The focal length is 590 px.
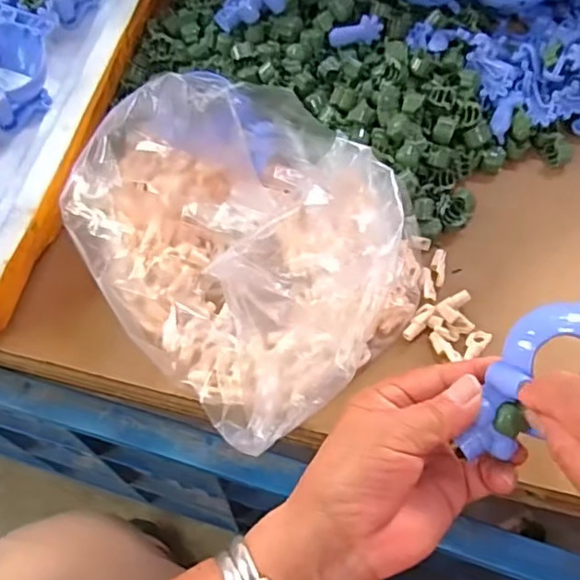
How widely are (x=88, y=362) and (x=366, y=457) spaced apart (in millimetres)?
183

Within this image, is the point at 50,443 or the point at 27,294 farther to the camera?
the point at 50,443

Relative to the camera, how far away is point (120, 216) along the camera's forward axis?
1.158ft

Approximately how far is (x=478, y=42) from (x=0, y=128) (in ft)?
1.088

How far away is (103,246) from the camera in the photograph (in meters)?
0.331

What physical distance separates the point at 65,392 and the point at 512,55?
0.382m

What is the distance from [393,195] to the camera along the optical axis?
31.2 centimetres

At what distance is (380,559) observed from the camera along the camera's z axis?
25.7 cm

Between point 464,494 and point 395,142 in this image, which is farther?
point 395,142

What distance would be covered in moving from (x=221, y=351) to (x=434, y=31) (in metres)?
0.288

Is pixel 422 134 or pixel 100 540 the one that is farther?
pixel 422 134

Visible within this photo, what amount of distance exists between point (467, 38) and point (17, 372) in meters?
0.385

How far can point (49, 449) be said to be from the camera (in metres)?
0.630

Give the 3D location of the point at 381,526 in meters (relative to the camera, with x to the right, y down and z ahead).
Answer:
(0.040, 0.104, 0.255)

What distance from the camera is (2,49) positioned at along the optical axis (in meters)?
0.390

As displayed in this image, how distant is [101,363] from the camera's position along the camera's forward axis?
350 millimetres

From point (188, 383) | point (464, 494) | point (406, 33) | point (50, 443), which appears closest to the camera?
point (464, 494)

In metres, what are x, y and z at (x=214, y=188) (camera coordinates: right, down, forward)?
(-0.049, -0.065, 0.385)

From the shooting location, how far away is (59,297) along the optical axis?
1.207ft

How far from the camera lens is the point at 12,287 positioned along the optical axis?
0.338 metres

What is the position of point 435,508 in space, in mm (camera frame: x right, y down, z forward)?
(69, 104, 277)

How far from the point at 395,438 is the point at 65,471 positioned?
58.4 centimetres

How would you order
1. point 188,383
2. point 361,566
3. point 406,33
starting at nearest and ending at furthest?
point 361,566 < point 188,383 < point 406,33
